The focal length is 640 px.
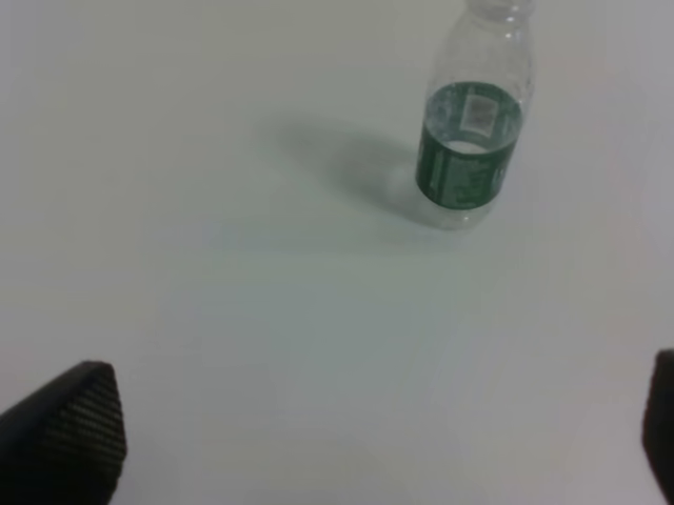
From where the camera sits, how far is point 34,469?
0.328 feet

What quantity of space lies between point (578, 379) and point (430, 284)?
0.323 ft

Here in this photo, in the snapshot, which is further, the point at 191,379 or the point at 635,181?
the point at 635,181

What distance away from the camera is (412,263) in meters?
0.399

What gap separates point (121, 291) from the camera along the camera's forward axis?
380 mm

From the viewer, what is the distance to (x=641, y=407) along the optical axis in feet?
1.132

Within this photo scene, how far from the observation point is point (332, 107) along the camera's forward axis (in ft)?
1.604

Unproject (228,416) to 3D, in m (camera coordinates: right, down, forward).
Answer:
(-0.060, 0.083, 0.334)

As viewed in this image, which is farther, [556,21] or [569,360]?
[556,21]

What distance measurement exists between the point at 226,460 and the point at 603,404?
0.658ft

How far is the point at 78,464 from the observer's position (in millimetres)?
112

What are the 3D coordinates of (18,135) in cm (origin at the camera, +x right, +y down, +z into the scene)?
(-23.1, -8.6, 46.0)

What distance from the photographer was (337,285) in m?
0.387

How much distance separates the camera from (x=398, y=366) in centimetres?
35.5

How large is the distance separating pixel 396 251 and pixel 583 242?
0.122 meters

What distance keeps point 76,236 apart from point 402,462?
0.800ft

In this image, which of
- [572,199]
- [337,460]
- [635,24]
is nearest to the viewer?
[337,460]

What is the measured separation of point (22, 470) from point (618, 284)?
1.209 feet

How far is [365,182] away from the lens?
1.449 feet

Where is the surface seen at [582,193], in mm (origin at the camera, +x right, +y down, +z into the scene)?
(164, -43, 441)

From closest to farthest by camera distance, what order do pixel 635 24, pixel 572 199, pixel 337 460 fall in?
pixel 337 460, pixel 572 199, pixel 635 24

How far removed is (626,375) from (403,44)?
1.061 feet

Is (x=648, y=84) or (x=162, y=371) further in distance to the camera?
(x=648, y=84)
